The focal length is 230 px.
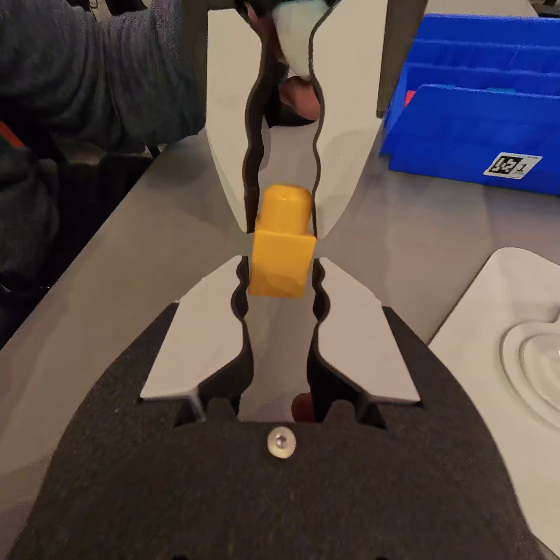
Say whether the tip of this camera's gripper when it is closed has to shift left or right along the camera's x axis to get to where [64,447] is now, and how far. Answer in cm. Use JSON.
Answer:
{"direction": "left", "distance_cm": 4.8}

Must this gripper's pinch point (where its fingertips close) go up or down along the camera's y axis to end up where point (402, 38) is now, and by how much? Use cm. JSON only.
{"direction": "up", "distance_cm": 7.7}

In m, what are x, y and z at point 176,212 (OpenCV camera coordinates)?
(-0.135, -0.087, 0.305)

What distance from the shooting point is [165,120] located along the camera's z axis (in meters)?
0.29

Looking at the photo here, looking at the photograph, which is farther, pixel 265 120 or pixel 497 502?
pixel 265 120

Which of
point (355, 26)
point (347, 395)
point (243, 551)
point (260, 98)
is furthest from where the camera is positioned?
point (260, 98)

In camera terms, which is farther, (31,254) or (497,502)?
(31,254)

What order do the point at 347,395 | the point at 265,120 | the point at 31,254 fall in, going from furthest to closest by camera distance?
the point at 31,254, the point at 265,120, the point at 347,395

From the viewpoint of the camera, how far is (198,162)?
0.35 metres

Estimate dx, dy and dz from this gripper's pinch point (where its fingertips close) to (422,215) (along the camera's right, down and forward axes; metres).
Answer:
(0.173, -0.067, 0.143)

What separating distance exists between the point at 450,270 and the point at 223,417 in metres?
0.28

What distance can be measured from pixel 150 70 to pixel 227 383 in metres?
0.34

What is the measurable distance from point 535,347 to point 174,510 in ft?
0.92

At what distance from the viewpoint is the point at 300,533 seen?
3.8 cm

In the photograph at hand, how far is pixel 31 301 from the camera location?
256 mm

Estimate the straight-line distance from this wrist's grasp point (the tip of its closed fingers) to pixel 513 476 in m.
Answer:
0.22

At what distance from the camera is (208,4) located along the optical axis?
100 mm

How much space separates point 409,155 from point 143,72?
0.32 meters

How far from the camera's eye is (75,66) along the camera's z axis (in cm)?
24.3

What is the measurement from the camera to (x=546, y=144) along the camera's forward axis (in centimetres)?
24.4

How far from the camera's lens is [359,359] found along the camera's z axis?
7.1cm

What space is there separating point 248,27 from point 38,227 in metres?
0.33

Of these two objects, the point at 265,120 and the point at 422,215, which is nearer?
the point at 265,120

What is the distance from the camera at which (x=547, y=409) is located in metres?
0.18

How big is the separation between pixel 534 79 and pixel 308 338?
0.50 metres

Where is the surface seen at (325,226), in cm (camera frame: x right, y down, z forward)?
(2.3, -2.7, 11.8)

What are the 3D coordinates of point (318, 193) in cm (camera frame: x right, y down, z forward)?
(1.8, -4.0, 10.8)
